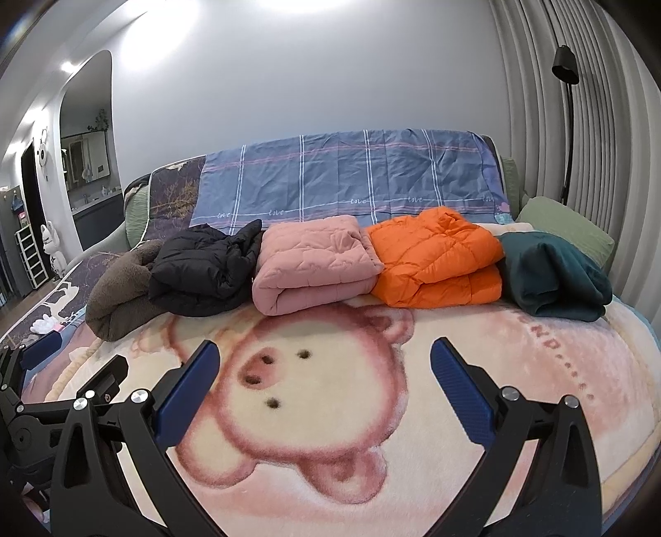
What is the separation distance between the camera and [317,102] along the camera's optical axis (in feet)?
3.759

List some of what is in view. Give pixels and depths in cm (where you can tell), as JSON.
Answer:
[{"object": "black puffer jacket", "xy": [203, 273], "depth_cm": 39.1}, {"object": "rolled garment", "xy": [120, 290], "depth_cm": 40.5}, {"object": "pig-print blanket", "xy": [331, 433], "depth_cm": 22.4}, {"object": "pink quilted jacket", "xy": [315, 264], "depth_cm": 38.6}, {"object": "dark teal garment", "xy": [553, 277]}]

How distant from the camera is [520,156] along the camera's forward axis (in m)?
1.118

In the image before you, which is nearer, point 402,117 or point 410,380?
point 410,380

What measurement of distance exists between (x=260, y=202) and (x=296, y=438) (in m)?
1.055

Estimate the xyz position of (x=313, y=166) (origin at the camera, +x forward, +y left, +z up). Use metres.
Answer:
(1.128, 0.057, 0.479)

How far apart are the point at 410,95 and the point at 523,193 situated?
85.2 centimetres

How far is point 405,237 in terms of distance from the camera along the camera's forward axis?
1.508ft

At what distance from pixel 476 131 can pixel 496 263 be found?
1.173 m

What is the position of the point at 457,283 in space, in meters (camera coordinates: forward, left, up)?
(0.383, -0.216, -0.023)

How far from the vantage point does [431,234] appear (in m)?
0.435

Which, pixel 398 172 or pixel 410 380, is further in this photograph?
pixel 398 172

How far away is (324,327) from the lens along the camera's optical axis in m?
0.372

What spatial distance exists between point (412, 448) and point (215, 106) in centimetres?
167.1

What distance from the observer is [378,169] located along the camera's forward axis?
109.4 cm

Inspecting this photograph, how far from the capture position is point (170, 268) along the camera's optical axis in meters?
0.374

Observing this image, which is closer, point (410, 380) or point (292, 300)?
point (410, 380)

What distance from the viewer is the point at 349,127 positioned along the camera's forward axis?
118.3 cm
